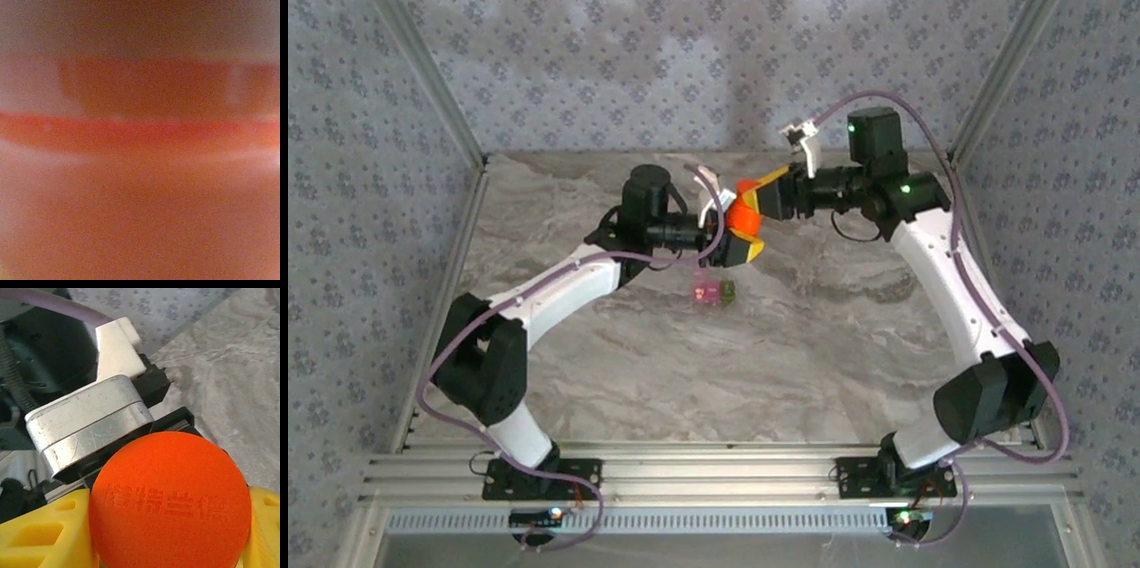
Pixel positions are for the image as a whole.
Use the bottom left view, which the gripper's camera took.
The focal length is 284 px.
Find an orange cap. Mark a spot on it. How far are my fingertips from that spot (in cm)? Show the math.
Where the fingertips would meet: at (169, 506), depth ≈ 9.3 cm
Orange cap: at (168, 497), depth ≈ 8.0 cm
Forward = object depth − fingertip depth = 8.0 − 9.3 = -1.3 cm
Right of the fingertips ≈ 0.0 cm
Down from the fingertips ≈ -0.8 cm
Straight-line distance = √(forward² + right² + down²) = √((-1.3)² + 0.0² + (-0.8)²) = 1.5 cm
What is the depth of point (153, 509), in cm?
7.8
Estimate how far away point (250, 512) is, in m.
0.078
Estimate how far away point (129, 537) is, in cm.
7.5
